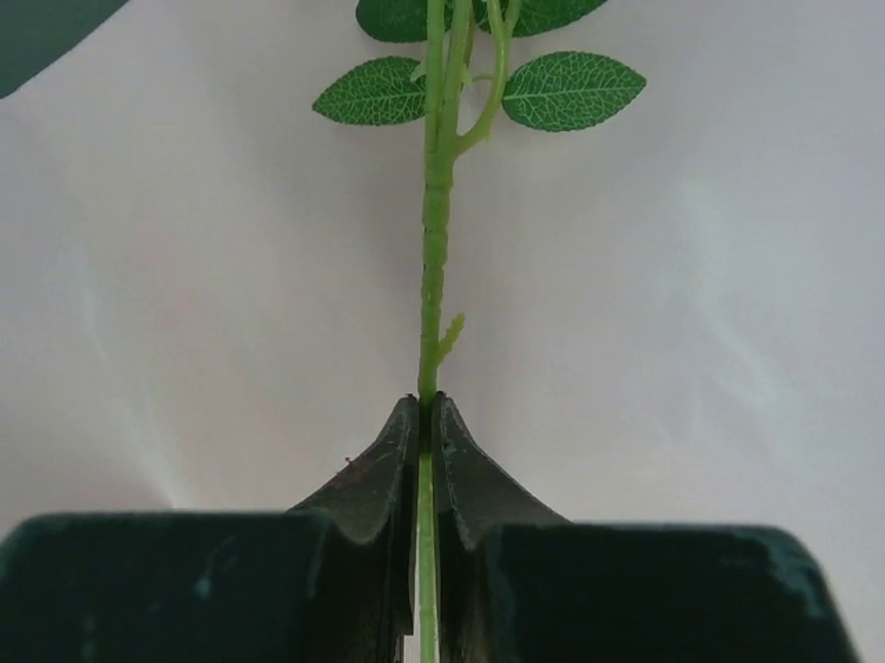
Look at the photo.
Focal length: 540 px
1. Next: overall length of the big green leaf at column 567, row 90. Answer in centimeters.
4.0 cm
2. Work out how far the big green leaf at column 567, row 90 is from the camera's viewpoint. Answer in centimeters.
16.5 cm
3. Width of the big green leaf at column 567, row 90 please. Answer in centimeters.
2.3 cm
